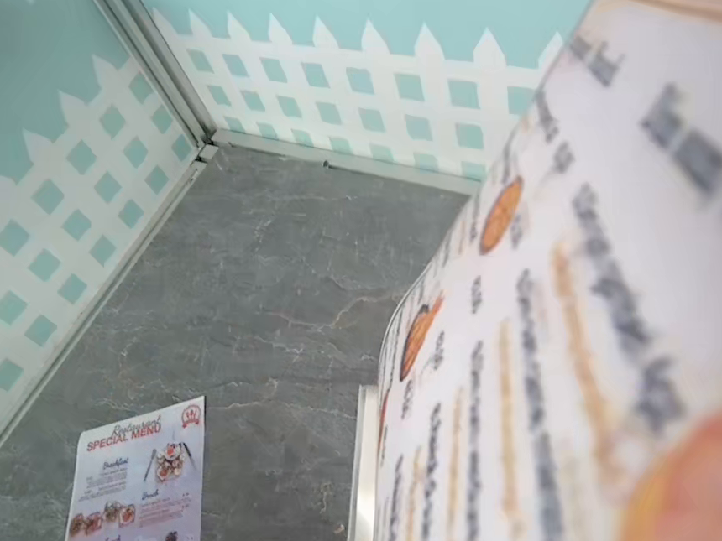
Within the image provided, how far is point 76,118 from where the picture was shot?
0.693 meters

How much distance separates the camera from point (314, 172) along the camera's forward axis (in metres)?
0.694

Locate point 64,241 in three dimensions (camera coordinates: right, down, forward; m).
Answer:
(-0.368, -0.031, 0.711)

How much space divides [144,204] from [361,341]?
0.420 meters

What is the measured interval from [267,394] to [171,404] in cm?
10.5

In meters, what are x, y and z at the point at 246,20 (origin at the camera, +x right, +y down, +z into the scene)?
(-0.126, -0.255, 0.639)

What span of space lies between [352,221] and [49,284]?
0.388 m

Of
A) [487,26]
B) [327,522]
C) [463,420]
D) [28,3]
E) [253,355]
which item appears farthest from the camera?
[28,3]

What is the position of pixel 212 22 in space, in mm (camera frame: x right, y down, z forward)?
(-170, -264, 667)

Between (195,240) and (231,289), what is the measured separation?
3.86 inches

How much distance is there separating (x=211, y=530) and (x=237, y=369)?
0.146 meters

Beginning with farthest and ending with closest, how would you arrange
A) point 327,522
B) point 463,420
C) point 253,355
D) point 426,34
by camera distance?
1. point 253,355
2. point 426,34
3. point 327,522
4. point 463,420

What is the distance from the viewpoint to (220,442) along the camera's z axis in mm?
530

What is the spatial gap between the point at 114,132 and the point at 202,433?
0.402 metres

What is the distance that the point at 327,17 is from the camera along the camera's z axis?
22.66 inches

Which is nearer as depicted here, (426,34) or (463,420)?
(463,420)

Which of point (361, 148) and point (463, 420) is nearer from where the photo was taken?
point (463, 420)

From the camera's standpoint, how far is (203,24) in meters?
0.679

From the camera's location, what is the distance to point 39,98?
2.143 feet

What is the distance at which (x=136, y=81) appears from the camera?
29.52 inches

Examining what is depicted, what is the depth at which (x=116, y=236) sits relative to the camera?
0.772 m

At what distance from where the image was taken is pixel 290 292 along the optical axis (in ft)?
1.986

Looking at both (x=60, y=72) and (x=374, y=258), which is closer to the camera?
(x=374, y=258)
